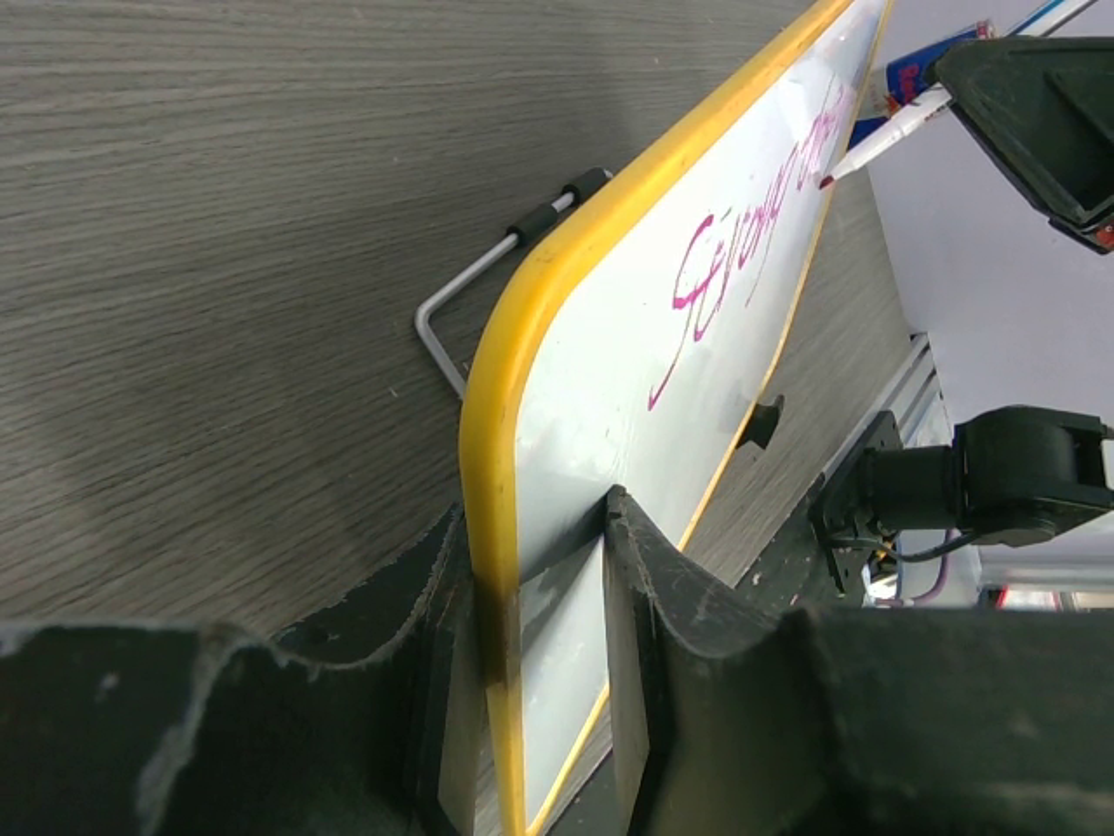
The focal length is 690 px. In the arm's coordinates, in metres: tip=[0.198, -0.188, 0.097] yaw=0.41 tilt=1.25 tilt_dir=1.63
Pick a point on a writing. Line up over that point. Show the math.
Writing: at (728, 239)
Spot straight below the gripper: (339, 525)
Error right in the picture ≈ 0.027 m
Error up in the picture ≈ 0.061 m
Picture right, in the arm's axes = (cos(yaw), sin(yaw)) = (cos(0.41), sin(0.41)) = (0.917, 0.399)
Picture up, in the arm's axes = (-sin(yaw), cos(yaw)) = (-0.399, 0.917)
Move = error right · picture right + error up · picture up = 0.027 · (0.917, 0.399) + 0.061 · (-0.399, 0.917) = (0.000, 0.067) m
Goal = tip + move = (0.198, -0.188) + (0.000, 0.067) = (0.198, -0.121) m
Distance to move = √(0.000² + 0.067²) = 0.067 m
Lined up already (within 0.02 m)? 0.067 ≥ 0.02, so no
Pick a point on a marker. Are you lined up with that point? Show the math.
Marker: at (907, 114)
Spot straight below the gripper: (339, 525)
Error right in the picture ≈ 0.160 m
Error up in the picture ≈ 0.162 m
Picture right, in the arm's axes = (cos(yaw), sin(yaw)) = (cos(0.41), sin(0.41)) = (0.917, 0.399)
Picture up, in the arm's axes = (-sin(yaw), cos(yaw)) = (-0.399, 0.917)
Move = error right · picture right + error up · picture up = 0.160 · (0.917, 0.399) + 0.162 · (-0.399, 0.917) = (0.082, 0.212) m
Goal = tip + move = (0.198, -0.188) + (0.082, 0.212) = (0.280, 0.024) m
Distance to move = √(0.082² + 0.212²) = 0.227 m
Lined up (within 0.02 m)? 0.227 ≥ 0.02, so no
